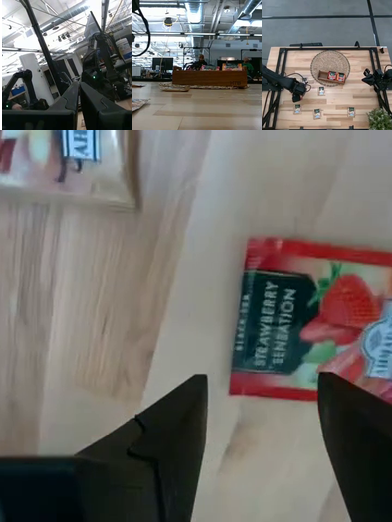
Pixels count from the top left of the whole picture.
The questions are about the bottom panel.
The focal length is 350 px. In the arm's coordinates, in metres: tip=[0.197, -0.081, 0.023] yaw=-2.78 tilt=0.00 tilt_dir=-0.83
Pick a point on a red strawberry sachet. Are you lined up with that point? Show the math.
Red strawberry sachet: pixel (341, 317)
Where the gripper would land: (258, 347)
Offset right in the image ≈ 0.032 m
Offset up in the image ≈ 0.013 m
Image right, in the arm's axes = (cos(yaw), sin(yaw)) = (cos(-2.78), sin(-2.78)) = (-0.935, -0.354)
Image up, in the arm's axes = (-sin(yaw), cos(yaw)) = (0.354, -0.935)
Move = offset right × image right + offset up × image up = 0.032 × (-0.935, -0.354) + 0.013 × (0.354, -0.935) = (-0.025, -0.023) m
Goal = tip + move = (0.197, -0.081) + (-0.025, -0.023) = (0.172, -0.104) m
Length of the move = √((-0.025)² + (-0.023)²) = 0.034 m
Lined up (within 0.02 m)? 0.034 ≥ 0.02, so no
